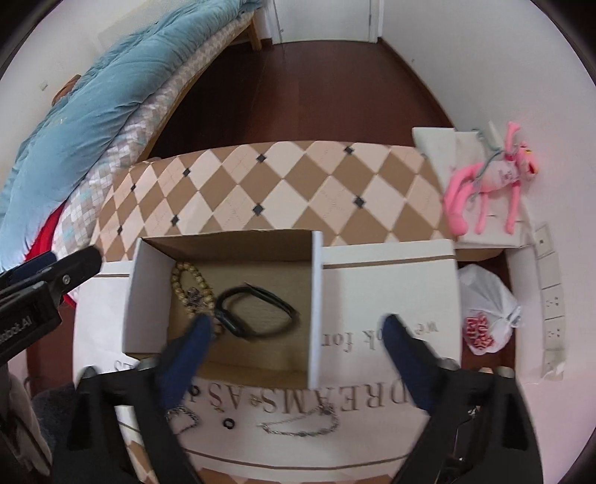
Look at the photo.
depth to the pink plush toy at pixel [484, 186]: 48.8 cm
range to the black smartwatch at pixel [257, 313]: 22.8 cm
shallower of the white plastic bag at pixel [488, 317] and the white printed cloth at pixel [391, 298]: the white printed cloth
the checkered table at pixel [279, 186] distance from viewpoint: 27.9 cm
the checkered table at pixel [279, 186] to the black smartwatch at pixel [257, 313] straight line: 15.5 cm
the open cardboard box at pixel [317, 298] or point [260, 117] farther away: point [260, 117]
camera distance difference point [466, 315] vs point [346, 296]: 25.1 cm
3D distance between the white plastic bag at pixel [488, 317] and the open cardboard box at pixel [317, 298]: 57.6 cm
